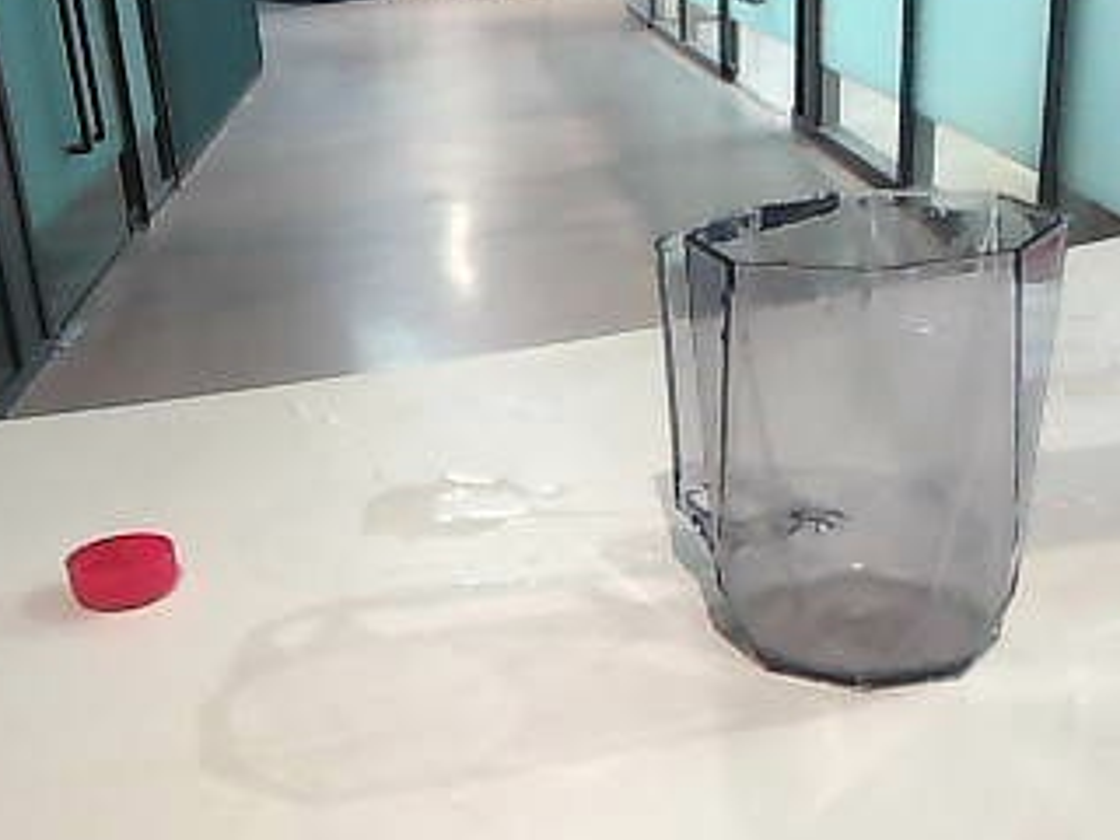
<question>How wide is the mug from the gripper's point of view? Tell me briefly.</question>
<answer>About 8.5 cm, judging by the image.</answer>
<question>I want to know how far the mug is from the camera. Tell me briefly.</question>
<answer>Its depth is about 35.0 cm.</answer>
